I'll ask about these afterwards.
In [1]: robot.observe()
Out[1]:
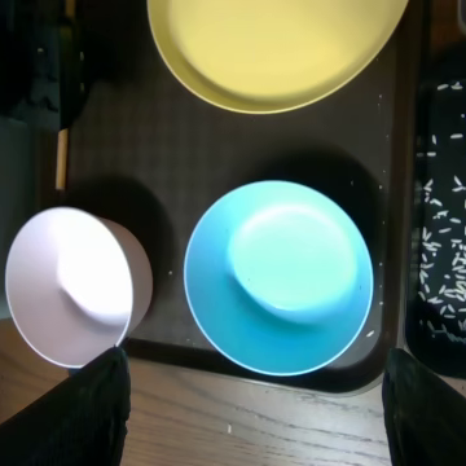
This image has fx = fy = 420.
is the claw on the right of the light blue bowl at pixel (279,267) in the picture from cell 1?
No.
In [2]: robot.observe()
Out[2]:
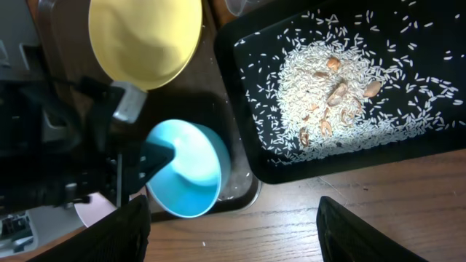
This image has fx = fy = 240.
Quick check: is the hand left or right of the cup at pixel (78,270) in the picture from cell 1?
right
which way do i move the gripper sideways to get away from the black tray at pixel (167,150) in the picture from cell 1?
right
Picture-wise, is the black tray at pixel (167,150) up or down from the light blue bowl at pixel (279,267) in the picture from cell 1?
up
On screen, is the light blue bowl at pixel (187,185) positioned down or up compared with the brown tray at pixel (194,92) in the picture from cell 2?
down
